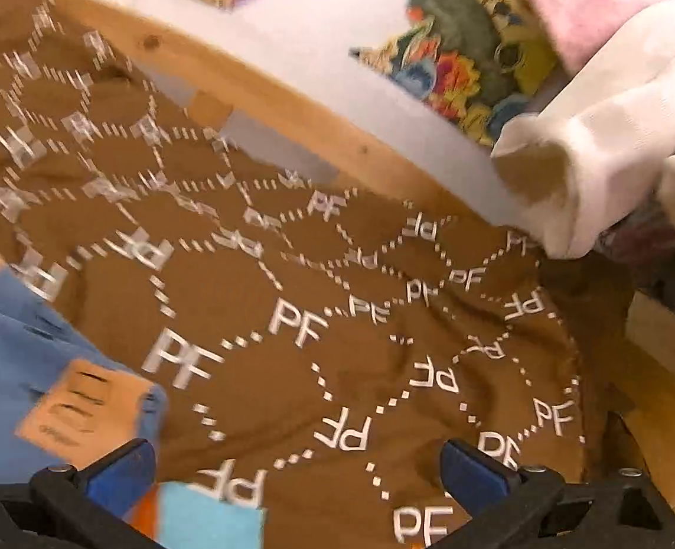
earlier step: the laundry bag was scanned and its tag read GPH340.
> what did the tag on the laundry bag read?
the laundry bag's tag read GPH340.
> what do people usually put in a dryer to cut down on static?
dryer sheets
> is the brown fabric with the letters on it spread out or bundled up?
spread out, slightly wrinkled
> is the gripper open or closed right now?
the gripper is open, with its two fingers wide apart.
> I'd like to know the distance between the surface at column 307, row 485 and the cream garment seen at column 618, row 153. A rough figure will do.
0.30 m or so.
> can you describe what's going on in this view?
a gripper is held over a brown cover printed with white letters and dotted lines. there's blue fabric with an orange patch at the left and a cream cloth item at the upper right. behind the cover you can see a wooden rail and some colourful floral fabric.
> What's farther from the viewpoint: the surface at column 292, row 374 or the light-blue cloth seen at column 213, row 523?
It's the surface at column 292, row 374.
